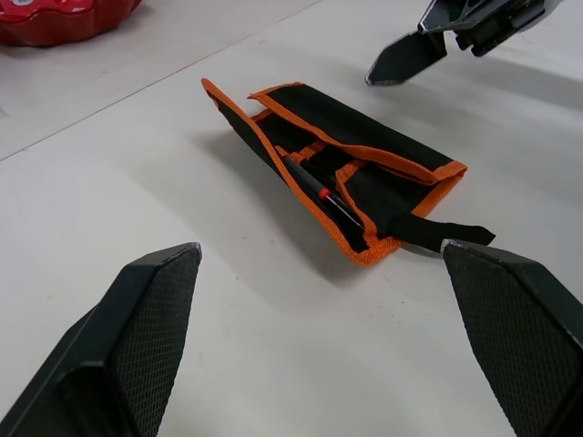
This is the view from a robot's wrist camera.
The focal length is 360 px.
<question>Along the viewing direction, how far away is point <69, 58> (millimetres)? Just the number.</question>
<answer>400</answer>
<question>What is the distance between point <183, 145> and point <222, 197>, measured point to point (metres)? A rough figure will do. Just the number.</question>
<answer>0.07</answer>
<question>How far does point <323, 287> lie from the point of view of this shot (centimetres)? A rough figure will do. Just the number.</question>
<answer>19</answer>
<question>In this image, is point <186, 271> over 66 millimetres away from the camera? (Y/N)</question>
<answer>Y.</answer>
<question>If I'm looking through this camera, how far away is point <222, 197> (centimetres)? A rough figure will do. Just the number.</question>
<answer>24</answer>
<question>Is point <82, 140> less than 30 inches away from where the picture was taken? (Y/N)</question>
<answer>Y.</answer>
